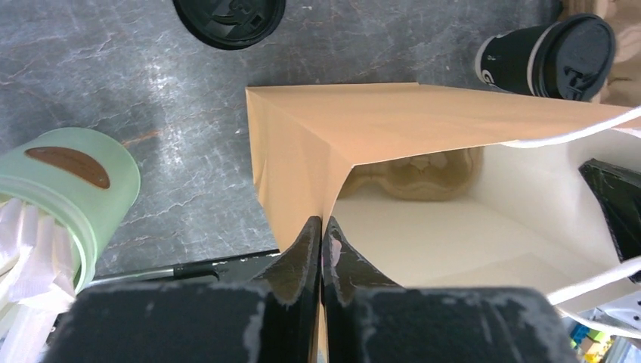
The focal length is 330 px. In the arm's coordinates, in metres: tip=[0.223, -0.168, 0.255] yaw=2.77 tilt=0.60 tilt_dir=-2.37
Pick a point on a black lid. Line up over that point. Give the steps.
Black lid: pixel (229, 15)
Where the gripper would land: (306, 199)
Offset right in the picture ≈ -0.028 m
Offset up in the picture ≈ 0.110 m
Picture right, in the arm's axes = (cos(yaw), sin(yaw)) = (cos(2.77), sin(2.77)) = (-0.932, 0.363)
Picture up, in the arm's axes = (-sin(yaw), cos(yaw)) = (-0.363, -0.932)
Move = offset right × picture right + offset up × picture up = -0.028 × (-0.932, 0.363) + 0.110 × (-0.363, -0.932) = (-0.014, -0.113) m
Target = tip + move = (0.223, -0.168) + (-0.014, -0.113) = (0.209, -0.281) m
Length of the move = √((-0.014)² + (-0.113)²) = 0.114 m
Lined up before moving (within 0.02 m)? 0.114 ≥ 0.02, so no
